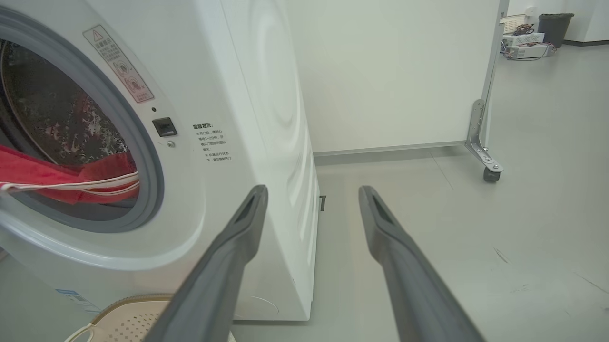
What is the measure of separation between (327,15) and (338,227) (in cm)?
65.4

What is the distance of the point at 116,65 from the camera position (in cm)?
23.7

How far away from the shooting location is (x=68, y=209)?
0.41m

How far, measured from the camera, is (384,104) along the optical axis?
834 millimetres

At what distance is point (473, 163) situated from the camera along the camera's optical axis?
892 millimetres

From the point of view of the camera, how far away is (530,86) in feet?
4.68

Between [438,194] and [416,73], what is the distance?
0.41 metres

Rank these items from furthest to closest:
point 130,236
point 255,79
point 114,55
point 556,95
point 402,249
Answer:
1. point 556,95
2. point 130,236
3. point 255,79
4. point 114,55
5. point 402,249

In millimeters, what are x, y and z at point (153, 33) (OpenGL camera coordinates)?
(-129, 134, -201)

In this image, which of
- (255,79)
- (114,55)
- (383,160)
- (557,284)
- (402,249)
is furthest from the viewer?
(383,160)

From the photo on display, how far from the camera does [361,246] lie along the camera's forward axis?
67.3cm

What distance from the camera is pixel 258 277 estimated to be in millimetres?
410

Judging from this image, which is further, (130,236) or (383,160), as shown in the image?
(383,160)

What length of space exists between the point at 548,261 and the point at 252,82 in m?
0.77

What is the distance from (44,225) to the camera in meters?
0.41

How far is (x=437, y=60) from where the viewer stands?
0.74m

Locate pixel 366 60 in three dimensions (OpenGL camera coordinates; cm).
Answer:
(21.3, 41.6, -76.0)

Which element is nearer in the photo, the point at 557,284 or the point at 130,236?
the point at 130,236

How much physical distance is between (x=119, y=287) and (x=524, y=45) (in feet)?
11.80

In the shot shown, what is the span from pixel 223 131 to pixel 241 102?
0.04 metres

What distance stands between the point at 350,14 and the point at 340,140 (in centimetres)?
41.0

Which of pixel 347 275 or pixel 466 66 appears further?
pixel 466 66

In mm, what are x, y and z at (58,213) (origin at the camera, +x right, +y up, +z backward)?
(-424, -49, -394)
